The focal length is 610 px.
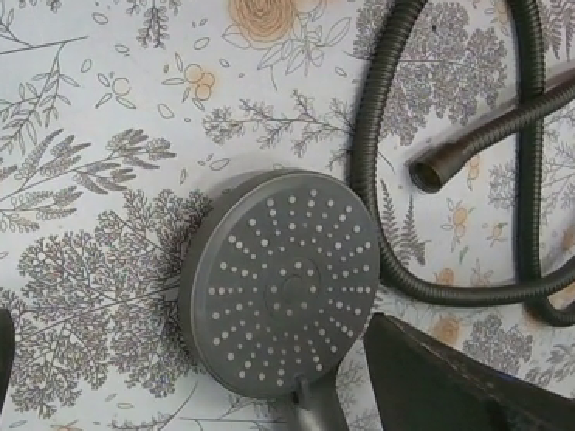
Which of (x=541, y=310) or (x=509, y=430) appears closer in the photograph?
(x=509, y=430)

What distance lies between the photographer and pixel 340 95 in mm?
340

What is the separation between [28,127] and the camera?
24.3cm

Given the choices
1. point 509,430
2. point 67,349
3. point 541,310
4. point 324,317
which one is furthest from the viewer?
point 541,310

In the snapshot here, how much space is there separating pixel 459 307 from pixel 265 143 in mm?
188

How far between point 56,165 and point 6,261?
4.7cm

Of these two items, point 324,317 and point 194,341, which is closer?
point 194,341

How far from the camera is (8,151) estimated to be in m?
0.239

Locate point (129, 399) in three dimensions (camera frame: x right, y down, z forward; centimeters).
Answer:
(-7.8, 9.2, 29.1)

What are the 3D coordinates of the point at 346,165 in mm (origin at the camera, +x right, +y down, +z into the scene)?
(32, -28, 351)

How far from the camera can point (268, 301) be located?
0.301m

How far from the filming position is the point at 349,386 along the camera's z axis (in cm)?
38.3

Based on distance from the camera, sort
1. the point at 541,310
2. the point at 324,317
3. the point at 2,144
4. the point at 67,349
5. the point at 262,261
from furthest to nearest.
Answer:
the point at 541,310
the point at 324,317
the point at 262,261
the point at 67,349
the point at 2,144

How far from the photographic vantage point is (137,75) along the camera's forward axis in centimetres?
26.8

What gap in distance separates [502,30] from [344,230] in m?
0.185

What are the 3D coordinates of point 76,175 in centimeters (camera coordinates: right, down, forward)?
(-9.2, -1.8, 25.8)

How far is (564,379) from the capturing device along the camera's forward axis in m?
0.537

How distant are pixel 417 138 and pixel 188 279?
0.575 feet

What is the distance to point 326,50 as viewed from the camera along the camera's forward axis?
1.082ft

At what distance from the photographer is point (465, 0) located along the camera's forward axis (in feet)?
1.267

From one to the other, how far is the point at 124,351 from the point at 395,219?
184 mm

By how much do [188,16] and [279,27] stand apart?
0.168 feet

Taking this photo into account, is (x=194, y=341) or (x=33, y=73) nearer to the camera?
(x=33, y=73)
